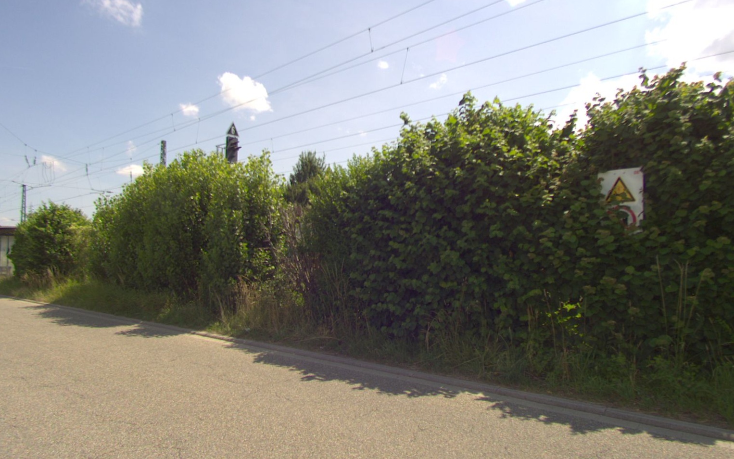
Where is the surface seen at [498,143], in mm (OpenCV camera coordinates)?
(1747, -1108, 6538)

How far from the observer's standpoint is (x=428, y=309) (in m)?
6.90

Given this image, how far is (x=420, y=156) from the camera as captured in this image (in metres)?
7.48

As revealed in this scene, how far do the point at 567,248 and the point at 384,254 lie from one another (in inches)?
95.3

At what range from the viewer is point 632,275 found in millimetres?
5529

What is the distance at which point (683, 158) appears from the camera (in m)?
5.38

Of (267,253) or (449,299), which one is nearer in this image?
(449,299)

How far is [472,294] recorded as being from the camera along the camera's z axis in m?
6.41

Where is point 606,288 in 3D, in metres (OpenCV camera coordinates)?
(2.71, 0.65, 5.61)

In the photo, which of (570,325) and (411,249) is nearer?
(570,325)

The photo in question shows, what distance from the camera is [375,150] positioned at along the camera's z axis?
7.63 metres

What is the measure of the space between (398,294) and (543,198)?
2448mm

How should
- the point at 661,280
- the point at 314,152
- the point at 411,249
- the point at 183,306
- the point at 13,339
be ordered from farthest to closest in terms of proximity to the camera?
the point at 314,152 → the point at 183,306 → the point at 13,339 → the point at 411,249 → the point at 661,280

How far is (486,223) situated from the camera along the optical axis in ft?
21.5

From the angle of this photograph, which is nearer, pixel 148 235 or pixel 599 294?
pixel 599 294

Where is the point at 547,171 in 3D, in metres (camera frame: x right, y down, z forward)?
(2.27, -0.71, 6.22)

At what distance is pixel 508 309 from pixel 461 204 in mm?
1509

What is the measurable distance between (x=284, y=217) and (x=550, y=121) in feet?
17.6

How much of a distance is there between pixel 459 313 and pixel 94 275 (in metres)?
11.2

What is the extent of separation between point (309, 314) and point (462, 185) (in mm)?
3796

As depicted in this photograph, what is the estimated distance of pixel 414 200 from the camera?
272 inches

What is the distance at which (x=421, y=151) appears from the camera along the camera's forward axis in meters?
6.63

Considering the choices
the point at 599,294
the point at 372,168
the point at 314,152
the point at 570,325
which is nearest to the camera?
the point at 599,294
